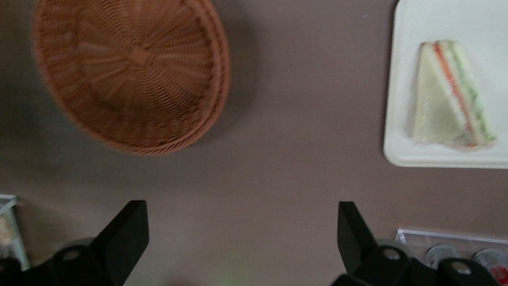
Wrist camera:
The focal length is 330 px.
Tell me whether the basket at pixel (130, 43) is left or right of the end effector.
left
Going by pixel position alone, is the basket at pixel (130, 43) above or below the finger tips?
above
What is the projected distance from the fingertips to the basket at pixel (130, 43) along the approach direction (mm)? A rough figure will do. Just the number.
337
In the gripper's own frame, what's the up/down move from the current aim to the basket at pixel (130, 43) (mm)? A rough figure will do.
up: 85
